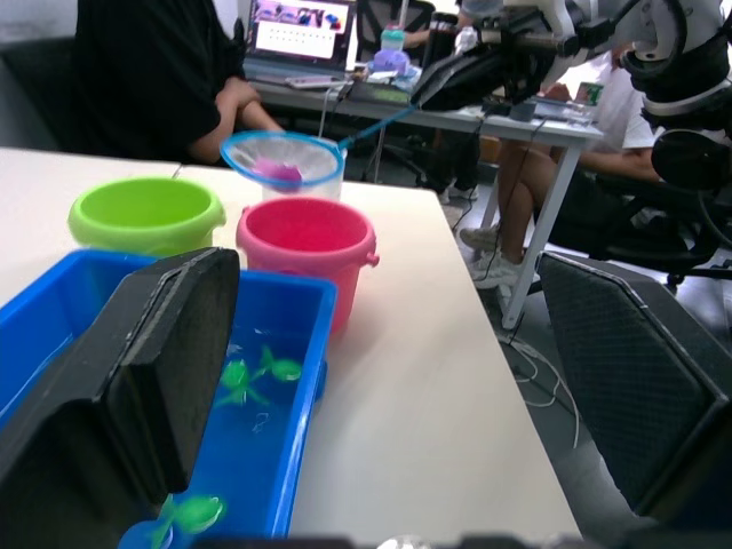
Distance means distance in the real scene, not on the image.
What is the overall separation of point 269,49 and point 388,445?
4.076 ft

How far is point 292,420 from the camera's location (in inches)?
8.32

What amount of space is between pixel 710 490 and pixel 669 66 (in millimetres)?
364

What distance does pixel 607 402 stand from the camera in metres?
0.074

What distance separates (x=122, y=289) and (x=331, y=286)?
24.0 centimetres

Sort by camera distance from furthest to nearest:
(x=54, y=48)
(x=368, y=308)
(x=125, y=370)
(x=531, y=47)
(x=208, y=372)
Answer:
1. (x=54, y=48)
2. (x=368, y=308)
3. (x=531, y=47)
4. (x=208, y=372)
5. (x=125, y=370)

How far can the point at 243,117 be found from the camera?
97.3 centimetres

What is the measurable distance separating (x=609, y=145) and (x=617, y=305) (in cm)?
122.0

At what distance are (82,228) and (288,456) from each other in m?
0.258

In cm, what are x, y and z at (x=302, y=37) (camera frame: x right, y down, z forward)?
(-16.8, -64.4, 120.9)

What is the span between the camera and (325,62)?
121.9 cm

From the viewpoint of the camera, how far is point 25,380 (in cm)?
27.7

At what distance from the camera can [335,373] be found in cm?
34.3

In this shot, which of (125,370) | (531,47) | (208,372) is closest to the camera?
(125,370)

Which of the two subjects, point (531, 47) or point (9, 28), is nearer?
point (531, 47)

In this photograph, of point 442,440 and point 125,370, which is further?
point 442,440

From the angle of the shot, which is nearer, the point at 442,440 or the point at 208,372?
the point at 208,372

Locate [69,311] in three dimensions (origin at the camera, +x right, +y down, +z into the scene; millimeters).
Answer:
(-207, 28, 309)

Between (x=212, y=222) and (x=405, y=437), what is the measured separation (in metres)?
0.224

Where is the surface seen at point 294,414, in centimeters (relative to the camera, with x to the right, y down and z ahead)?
(-3.4, 6.9, 21.4)

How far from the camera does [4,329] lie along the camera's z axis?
0.253 meters

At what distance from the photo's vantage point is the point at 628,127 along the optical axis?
1.059 m

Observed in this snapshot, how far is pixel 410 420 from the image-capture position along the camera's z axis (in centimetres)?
31.7
